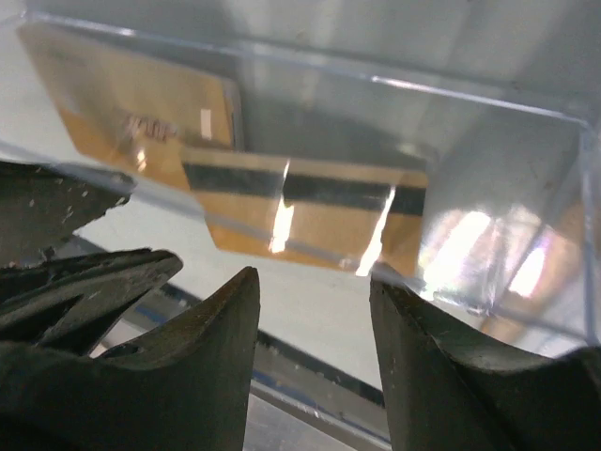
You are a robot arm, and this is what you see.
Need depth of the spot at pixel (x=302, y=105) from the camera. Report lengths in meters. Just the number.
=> 0.128
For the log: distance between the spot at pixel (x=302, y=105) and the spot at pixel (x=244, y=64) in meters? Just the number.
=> 0.022
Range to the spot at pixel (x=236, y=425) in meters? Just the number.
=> 0.105
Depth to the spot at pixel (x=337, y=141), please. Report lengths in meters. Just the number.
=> 0.131
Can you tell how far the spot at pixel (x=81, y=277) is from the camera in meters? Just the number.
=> 0.123
